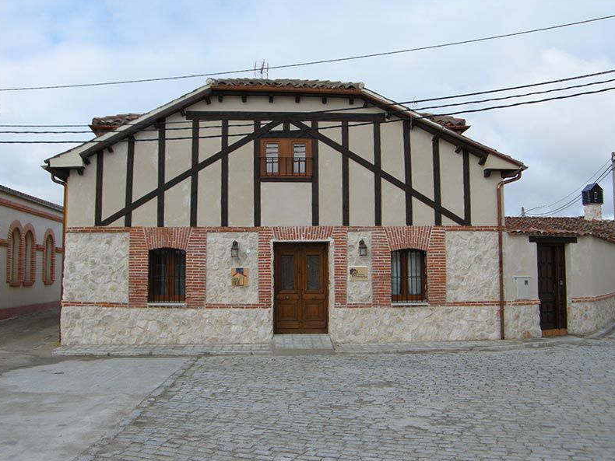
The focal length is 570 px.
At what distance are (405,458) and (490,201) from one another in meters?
9.72

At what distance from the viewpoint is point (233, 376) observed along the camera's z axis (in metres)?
9.92

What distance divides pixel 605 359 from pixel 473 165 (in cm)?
537

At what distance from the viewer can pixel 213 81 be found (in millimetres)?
13471

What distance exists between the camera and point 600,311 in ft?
52.7

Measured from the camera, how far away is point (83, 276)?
13.4 metres

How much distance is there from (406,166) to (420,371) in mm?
5507

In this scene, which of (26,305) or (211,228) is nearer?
(211,228)

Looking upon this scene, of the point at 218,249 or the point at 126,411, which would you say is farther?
the point at 218,249

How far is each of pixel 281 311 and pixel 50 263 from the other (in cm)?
1420

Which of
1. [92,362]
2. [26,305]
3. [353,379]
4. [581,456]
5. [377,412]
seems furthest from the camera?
[26,305]

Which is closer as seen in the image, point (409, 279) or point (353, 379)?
point (353, 379)

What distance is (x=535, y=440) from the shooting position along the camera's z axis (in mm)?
6187

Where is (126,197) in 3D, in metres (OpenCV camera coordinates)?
(-4.35, -0.79, 13.58)

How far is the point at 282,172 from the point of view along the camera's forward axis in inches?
546

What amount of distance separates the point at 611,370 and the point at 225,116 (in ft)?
32.5

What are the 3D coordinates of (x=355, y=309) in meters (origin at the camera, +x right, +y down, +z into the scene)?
(1.16, 1.90, 13.66)

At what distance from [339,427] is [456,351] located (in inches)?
260

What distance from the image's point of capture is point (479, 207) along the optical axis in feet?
46.4

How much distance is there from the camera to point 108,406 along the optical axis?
7865mm

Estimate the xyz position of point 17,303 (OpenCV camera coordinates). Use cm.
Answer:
(-1046, 264, 2038)

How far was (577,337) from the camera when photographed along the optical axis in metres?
14.6

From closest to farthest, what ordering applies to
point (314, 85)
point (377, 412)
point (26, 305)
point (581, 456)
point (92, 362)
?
1. point (581, 456)
2. point (377, 412)
3. point (92, 362)
4. point (314, 85)
5. point (26, 305)
